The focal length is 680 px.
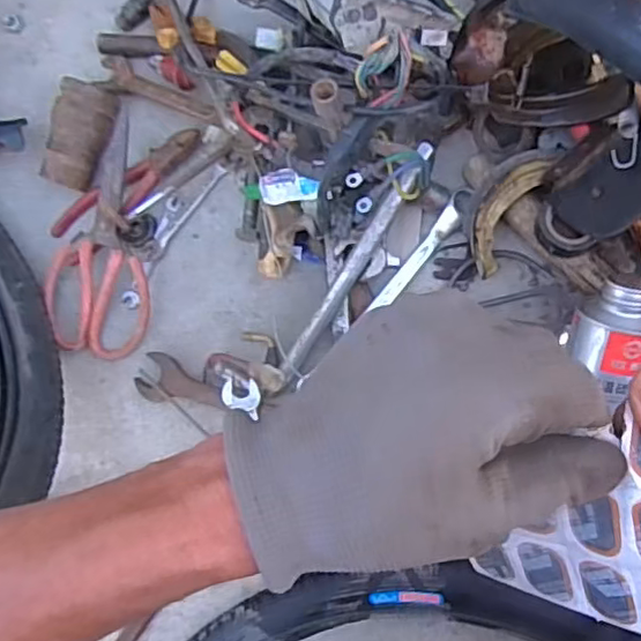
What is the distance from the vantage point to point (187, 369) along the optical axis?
23.69 inches

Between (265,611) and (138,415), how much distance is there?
199 mm

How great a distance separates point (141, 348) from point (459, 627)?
0.359m

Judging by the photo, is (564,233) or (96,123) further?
(96,123)

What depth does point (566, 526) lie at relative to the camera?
272mm

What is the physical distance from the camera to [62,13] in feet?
2.190

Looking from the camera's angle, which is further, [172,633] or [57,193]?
[57,193]

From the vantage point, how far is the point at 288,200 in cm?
55.0

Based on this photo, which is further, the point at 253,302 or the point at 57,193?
the point at 57,193

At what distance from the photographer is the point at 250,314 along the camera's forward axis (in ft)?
1.960

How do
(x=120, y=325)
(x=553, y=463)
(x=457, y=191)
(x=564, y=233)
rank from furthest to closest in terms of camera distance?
(x=120, y=325)
(x=457, y=191)
(x=564, y=233)
(x=553, y=463)

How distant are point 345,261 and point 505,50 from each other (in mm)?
200

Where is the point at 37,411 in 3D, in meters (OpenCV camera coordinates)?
(-0.218, 0.073, 0.562)

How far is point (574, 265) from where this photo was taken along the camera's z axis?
51.3 cm

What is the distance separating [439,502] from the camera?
20.9 centimetres

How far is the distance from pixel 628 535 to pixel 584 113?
0.334 meters

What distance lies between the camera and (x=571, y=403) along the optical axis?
21.1 cm

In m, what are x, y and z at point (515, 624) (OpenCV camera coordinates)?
(0.152, 0.237, 0.500)

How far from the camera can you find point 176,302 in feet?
2.012

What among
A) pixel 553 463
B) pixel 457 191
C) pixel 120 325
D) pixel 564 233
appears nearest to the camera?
pixel 553 463

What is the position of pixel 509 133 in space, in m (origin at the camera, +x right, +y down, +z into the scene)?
(0.156, -0.151, 0.545)

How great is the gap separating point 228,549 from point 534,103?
40.0 centimetres

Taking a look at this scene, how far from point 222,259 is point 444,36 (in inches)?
10.27
